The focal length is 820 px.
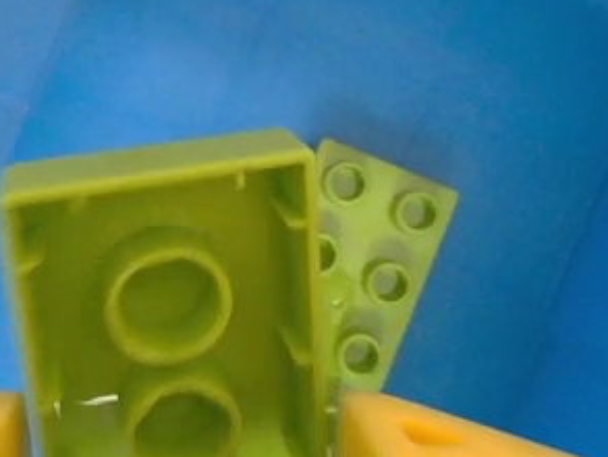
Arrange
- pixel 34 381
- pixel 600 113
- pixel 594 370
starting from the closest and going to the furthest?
pixel 34 381 → pixel 594 370 → pixel 600 113

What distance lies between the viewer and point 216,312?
92mm

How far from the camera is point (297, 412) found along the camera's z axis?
0.10 meters

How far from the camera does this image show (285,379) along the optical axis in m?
0.10

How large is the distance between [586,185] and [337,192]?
2.26 inches

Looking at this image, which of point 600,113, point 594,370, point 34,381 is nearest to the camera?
point 34,381

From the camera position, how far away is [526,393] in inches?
7.61

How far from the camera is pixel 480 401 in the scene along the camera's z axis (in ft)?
0.64

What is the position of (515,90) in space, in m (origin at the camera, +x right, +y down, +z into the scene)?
(0.047, -0.031, 0.191)

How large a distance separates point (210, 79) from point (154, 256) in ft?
0.33

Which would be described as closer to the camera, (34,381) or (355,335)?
(34,381)

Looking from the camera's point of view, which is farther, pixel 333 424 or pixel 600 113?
pixel 600 113

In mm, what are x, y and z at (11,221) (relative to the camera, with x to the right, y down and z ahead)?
(-31, -1, 83)

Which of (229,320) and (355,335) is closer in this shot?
(229,320)

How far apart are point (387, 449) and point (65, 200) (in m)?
0.04

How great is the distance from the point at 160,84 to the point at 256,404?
0.10 metres

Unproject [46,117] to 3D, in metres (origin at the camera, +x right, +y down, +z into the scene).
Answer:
(-0.058, -0.025, 0.179)

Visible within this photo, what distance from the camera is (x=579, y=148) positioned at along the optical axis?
193 millimetres

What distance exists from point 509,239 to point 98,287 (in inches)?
4.81

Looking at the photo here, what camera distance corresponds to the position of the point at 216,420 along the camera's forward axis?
0.10 m

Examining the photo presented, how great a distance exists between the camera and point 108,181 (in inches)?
3.30

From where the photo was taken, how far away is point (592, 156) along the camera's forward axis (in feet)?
0.64

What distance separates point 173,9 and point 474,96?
0.07m
